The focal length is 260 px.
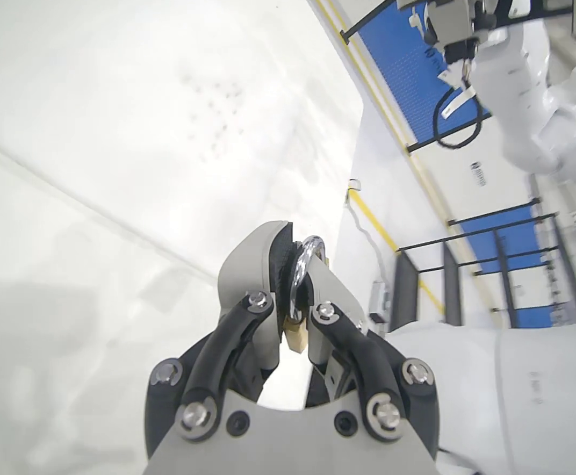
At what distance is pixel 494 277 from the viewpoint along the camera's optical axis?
4.451 meters

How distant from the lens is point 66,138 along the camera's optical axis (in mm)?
171

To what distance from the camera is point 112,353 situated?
163mm

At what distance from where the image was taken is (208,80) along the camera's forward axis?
27.2cm

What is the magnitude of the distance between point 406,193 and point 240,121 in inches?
115.74

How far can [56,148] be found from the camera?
16.5cm

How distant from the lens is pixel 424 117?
9.970ft

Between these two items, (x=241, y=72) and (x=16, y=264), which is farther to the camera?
(x=241, y=72)

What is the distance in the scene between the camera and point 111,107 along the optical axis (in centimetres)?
19.7

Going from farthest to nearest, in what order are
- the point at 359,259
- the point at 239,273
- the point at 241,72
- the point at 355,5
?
the point at 355,5, the point at 359,259, the point at 241,72, the point at 239,273

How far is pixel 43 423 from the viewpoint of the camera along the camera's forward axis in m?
0.130

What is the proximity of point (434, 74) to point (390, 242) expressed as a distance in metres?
1.969

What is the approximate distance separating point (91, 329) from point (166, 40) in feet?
0.859

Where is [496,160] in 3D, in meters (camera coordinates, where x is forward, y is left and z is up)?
(3.030, -2.600, 0.960)

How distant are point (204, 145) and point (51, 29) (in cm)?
13.4

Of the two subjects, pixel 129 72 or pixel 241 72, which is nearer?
pixel 129 72

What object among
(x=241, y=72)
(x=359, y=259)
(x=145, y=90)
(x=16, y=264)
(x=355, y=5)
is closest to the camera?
(x=16, y=264)

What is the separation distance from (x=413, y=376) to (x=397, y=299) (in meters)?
2.091

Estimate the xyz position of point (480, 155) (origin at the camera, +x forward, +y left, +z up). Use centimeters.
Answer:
(306.1, -239.5, 102.7)

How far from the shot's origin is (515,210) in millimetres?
3359

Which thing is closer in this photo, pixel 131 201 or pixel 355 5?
pixel 131 201

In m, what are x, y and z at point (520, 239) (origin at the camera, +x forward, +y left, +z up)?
(3.486, -3.392, -0.022)

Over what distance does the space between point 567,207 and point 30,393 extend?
4.837 m
